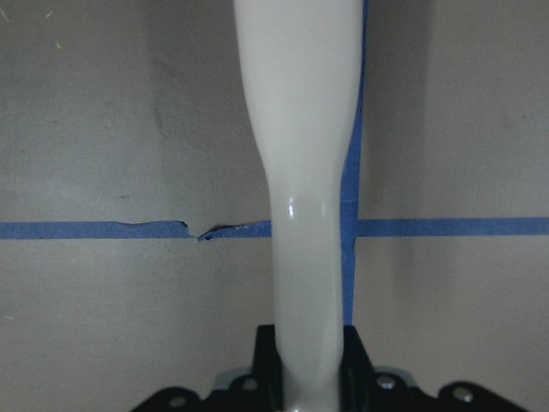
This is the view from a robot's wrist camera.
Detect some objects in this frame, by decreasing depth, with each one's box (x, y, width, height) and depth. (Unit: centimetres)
blue tape: [0, 221, 192, 18], 21.2 cm
blue tape: [198, 221, 73, 19], 21.0 cm
blue tape: [358, 217, 191, 20], 20.4 cm
blue tape: [341, 0, 27, 324], 19.8 cm

